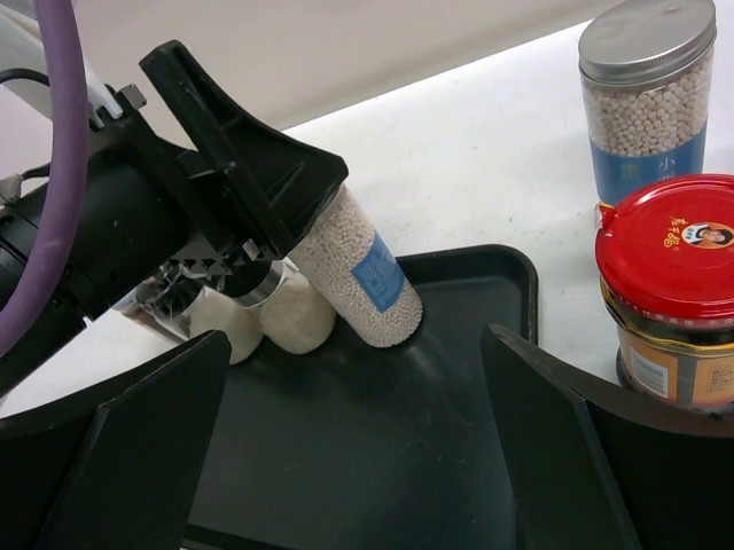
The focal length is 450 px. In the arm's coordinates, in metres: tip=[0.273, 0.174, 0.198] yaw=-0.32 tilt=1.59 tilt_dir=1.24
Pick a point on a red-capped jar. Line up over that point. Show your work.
Red-capped jar: at (666, 240)
Spot straight below the gripper: (504, 485)
Error right in the image ≈ 0.106 m
Error up in the image ≈ 0.035 m
Image right, in the arm's axes = (cos(yaw), sin(yaw)) = (cos(-0.32), sin(-0.32)) = (0.949, -0.315)
Image up, in the arm's axes = (-sin(yaw), cos(yaw)) = (0.315, 0.949)
Move = error right × image right + error up × image up = 0.106 × (0.949, -0.315) + 0.035 × (0.315, 0.949) = (0.112, 0.000) m
New position = tip + move = (0.273, 0.174) + (0.112, 0.000) = (0.385, 0.174) m
Length of the move = √(0.112² + 0.000²) = 0.112 m
Already lined up (within 0.02 m)? 0.112 ≥ 0.02, so no
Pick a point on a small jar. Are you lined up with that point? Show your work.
Small jar: at (646, 52)
Spot straight below the gripper: (504, 485)
Error right in the image ≈ 0.138 m
Error up in the image ≈ 0.131 m
Image right, in the arm's axes = (cos(yaw), sin(yaw)) = (cos(-0.32), sin(-0.32)) = (0.949, -0.315)
Image up, in the arm's axes = (-sin(yaw), cos(yaw)) = (0.315, 0.949)
Move = error right × image right + error up × image up = 0.138 × (0.949, -0.315) + 0.131 × (0.315, 0.949) = (0.172, 0.081) m
New position = tip + move = (0.273, 0.174) + (0.172, 0.081) = (0.445, 0.255) m
Length of the move = √(0.172² + 0.081²) = 0.190 m
Lined up (within 0.02 m)? 0.190 ≥ 0.02, so no
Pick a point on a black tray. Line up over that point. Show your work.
Black tray: at (352, 446)
Spot straight below the gripper: (504, 485)
Error right in the image ≈ -0.103 m
Error up in the image ≈ 0.042 m
Image right, in the arm's axes = (cos(yaw), sin(yaw)) = (cos(-0.32), sin(-0.32)) = (0.949, -0.315)
Image up, in the arm's axes = (-sin(yaw), cos(yaw)) = (0.315, 0.949)
Move = error right × image right + error up × image up = -0.103 × (0.949, -0.315) + 0.042 × (0.315, 0.949) = (-0.085, 0.072) m
New position = tip + move = (0.273, 0.174) + (-0.085, 0.072) = (0.188, 0.246) m
Length of the move = √((-0.085)² + 0.072²) = 0.111 m
Already lined up (within 0.02 m)? 0.111 ≥ 0.02, so no
